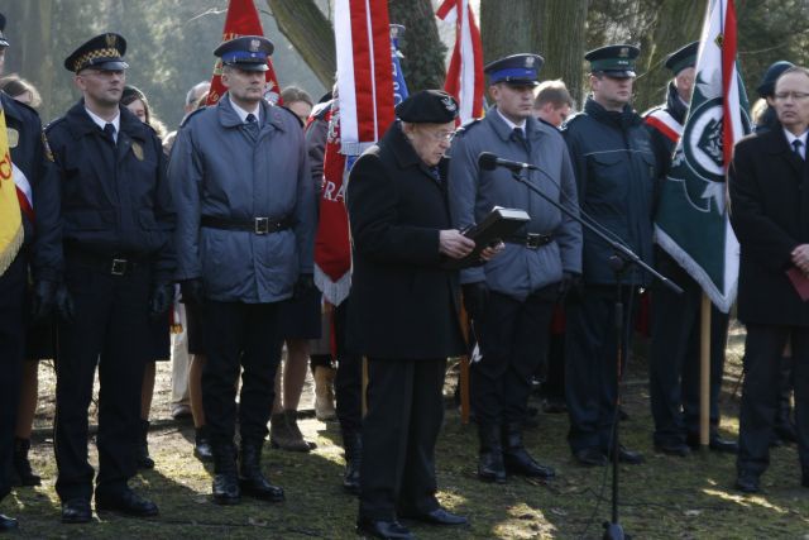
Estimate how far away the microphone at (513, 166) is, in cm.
590.2
